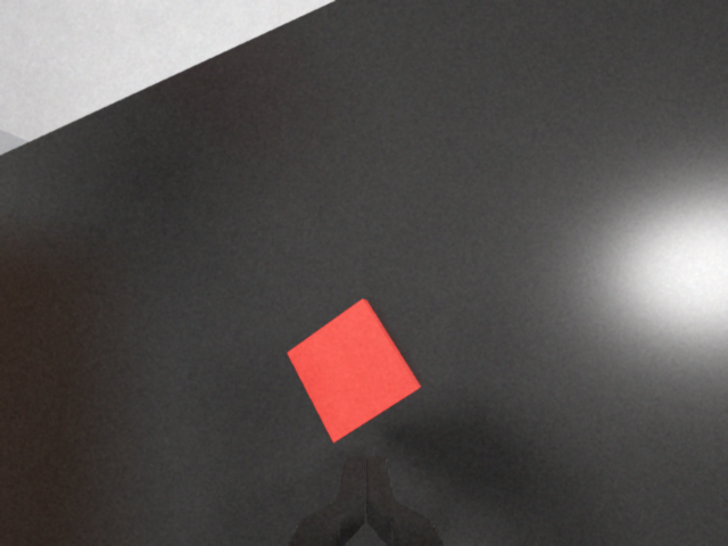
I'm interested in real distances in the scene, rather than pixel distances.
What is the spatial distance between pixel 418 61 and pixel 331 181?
0.078 m

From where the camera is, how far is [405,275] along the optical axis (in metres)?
0.178

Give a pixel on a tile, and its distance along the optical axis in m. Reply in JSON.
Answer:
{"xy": [352, 370], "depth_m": 0.173}

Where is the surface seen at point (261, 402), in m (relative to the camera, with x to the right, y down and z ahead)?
(-0.055, 0.069, 0.193)

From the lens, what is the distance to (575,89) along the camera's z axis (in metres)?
0.166

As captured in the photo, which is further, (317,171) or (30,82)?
(30,82)

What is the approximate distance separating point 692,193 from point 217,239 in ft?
0.764

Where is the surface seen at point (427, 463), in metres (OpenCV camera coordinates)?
(0.028, 0.085, 0.161)

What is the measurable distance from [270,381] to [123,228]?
0.154m

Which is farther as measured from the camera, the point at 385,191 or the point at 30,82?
the point at 30,82

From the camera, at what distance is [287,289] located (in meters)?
0.198

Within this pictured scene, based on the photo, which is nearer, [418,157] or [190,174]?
[418,157]

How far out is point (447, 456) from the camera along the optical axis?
15.9 centimetres

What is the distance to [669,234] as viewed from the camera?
145mm

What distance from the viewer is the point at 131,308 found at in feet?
0.764

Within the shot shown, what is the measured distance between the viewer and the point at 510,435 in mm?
152

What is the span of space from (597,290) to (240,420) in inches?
7.27

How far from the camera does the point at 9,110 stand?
1.458 m
